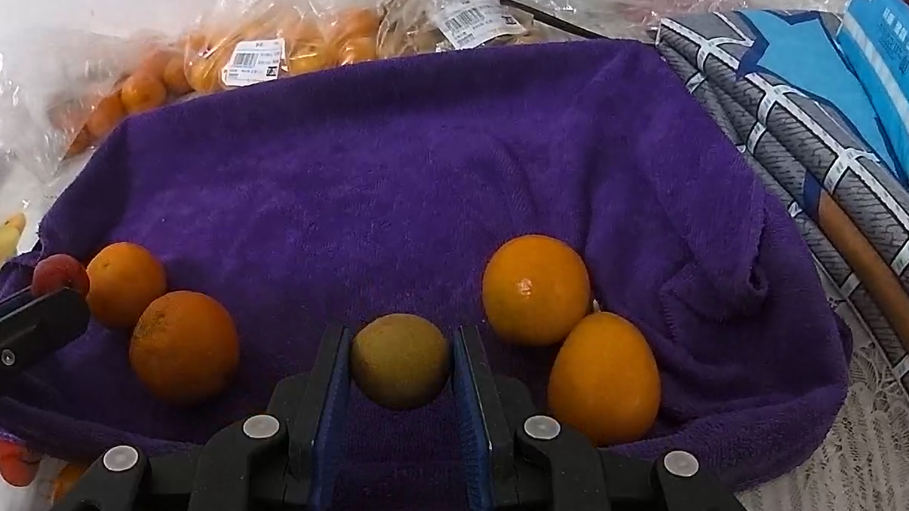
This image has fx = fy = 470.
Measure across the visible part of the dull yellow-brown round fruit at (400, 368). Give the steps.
Actual size ~ 2.4 cm
Edges: (400, 313), (400, 409)
Size in pixels = 409 - 313 = 96 px
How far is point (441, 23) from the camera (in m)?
0.27
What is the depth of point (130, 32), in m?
0.40
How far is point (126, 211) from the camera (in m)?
0.24
